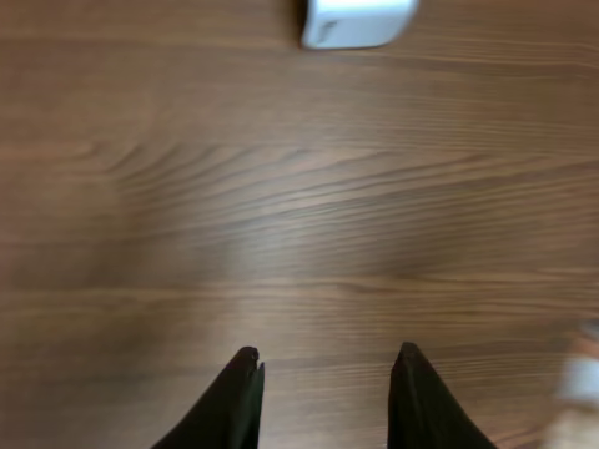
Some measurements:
| depth reading for the spot at (39,430) | 321 millimetres |
| depth to the spot at (562,423) | 426 millimetres |
| Distance (the spot at (562,423), the spot at (554,151)) | 290 millimetres |
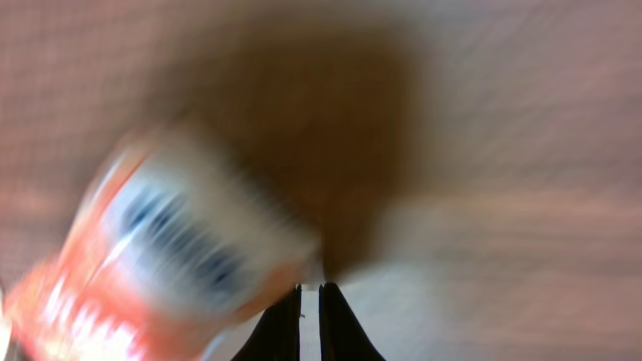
| depth reading for the spot at (97,83) | 92 millimetres |
| depth to the spot at (555,84) | 80 millimetres |
| Distance (the spot at (555,84), the spot at (469,92)) | 20 millimetres |
